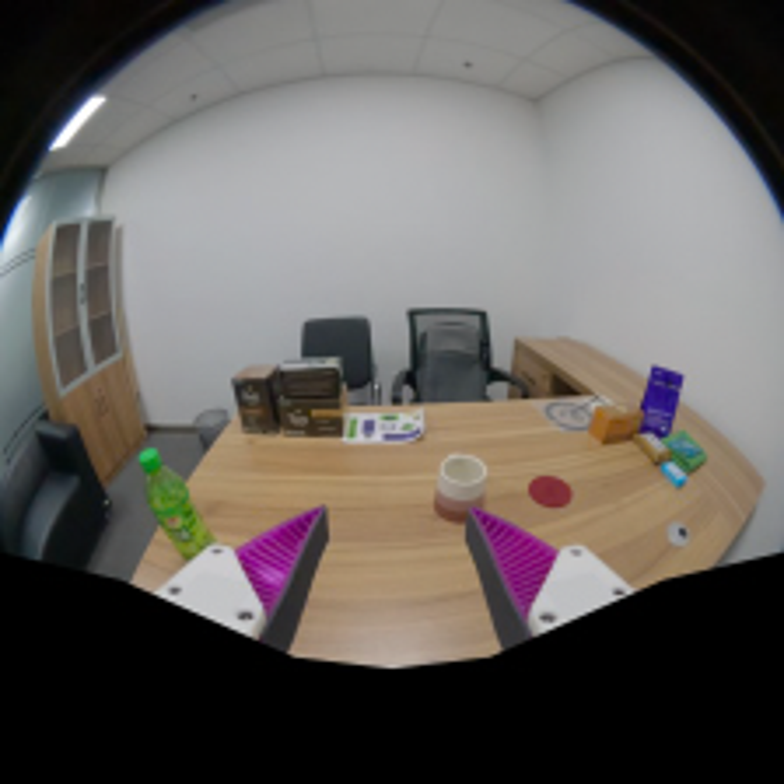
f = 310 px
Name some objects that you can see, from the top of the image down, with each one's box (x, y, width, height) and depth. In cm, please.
black office chair: [392, 308, 136, 98]; 139.2 cm
black office chair: [301, 315, 81, 91]; 160.3 cm
wooden cabinet: [508, 340, 76, 59]; 140.5 cm
dark brown box: [280, 357, 63, 42]; 63.2 cm
dark brown box: [231, 364, 49, 70]; 64.7 cm
dark brown box: [276, 388, 70, 50]; 67.0 cm
orange box: [588, 406, 56, 38]; 58.1 cm
gray trash bin: [192, 410, 36, 42]; 168.0 cm
green plastic bottle: [140, 448, 74, 112]; 27.3 cm
white and brown mug: [434, 455, 52, 67]; 49.2 cm
red round coaster: [528, 476, 42, 32]; 48.7 cm

